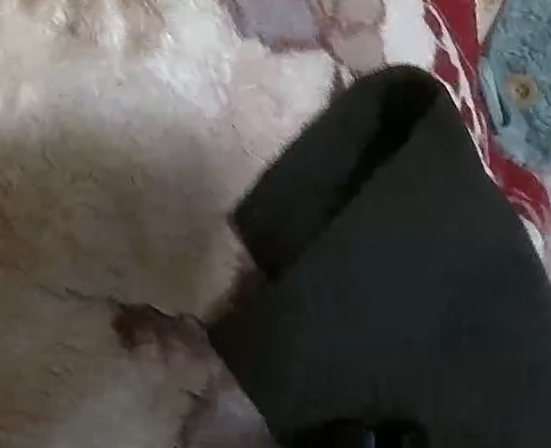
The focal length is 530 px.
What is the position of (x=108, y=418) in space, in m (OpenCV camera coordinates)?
(-0.035, 0.038, 0.099)

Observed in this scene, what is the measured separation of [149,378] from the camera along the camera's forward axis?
0.108 m

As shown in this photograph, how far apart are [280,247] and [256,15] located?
7.3 centimetres

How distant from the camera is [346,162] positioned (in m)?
0.162

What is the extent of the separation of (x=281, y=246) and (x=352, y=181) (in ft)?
0.110

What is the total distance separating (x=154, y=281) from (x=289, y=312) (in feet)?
0.117

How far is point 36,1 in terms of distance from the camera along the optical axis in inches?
4.00

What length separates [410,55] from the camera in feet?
0.804

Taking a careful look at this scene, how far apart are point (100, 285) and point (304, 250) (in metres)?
0.056

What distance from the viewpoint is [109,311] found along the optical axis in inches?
4.13

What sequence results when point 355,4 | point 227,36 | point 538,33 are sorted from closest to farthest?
point 227,36
point 355,4
point 538,33

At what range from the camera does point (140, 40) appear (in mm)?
121

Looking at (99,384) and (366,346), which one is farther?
(366,346)

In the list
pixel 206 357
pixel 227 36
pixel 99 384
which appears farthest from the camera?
pixel 227 36

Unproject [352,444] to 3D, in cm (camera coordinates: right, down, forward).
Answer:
(1.6, 4.8, 10.8)

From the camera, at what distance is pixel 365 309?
0.139 m

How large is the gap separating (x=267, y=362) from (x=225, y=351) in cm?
1.1

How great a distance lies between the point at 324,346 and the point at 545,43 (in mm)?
351

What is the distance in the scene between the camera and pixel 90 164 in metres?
0.107

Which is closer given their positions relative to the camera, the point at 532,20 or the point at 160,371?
the point at 160,371

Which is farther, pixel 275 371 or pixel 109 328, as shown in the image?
pixel 275 371

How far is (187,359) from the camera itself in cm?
11.6

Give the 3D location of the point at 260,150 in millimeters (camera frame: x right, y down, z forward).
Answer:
(-4, -20, 146)
